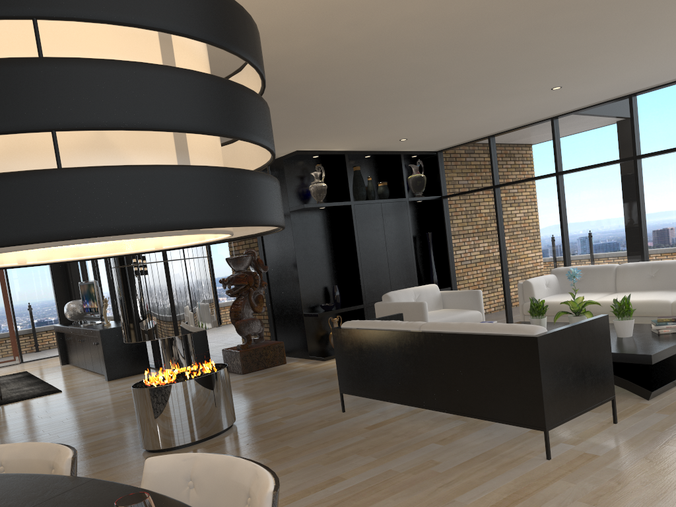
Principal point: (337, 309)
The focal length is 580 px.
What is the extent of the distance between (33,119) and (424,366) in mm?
3819

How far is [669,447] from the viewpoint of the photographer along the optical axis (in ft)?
11.3

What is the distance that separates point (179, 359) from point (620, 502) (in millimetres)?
3342

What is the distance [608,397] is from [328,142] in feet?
15.2

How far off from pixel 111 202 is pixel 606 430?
156 inches

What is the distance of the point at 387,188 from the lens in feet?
27.7

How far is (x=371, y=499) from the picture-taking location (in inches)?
128

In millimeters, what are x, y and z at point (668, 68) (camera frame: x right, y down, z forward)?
(3180, -2320, 5609)

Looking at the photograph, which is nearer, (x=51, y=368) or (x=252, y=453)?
(x=252, y=453)

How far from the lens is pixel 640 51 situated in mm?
4917

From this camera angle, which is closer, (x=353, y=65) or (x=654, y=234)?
(x=353, y=65)

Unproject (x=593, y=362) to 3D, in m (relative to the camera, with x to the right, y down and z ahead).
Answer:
(1.65, 0.35, 3.77)

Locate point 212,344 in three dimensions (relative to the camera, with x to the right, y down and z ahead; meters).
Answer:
(-1.72, 0.48, 8.01)

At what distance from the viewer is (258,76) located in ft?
2.72

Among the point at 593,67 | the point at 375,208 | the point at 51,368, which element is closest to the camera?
the point at 593,67

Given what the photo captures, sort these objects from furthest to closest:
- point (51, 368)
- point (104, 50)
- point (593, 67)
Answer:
point (51, 368)
point (593, 67)
point (104, 50)

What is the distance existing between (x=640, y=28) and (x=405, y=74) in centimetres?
174

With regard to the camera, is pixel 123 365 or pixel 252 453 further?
pixel 123 365

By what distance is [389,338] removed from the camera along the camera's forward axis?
445cm

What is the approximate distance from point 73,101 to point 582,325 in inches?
144

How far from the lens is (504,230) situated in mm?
8254

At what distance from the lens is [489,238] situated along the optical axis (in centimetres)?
848

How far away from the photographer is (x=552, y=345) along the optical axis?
11.4 ft
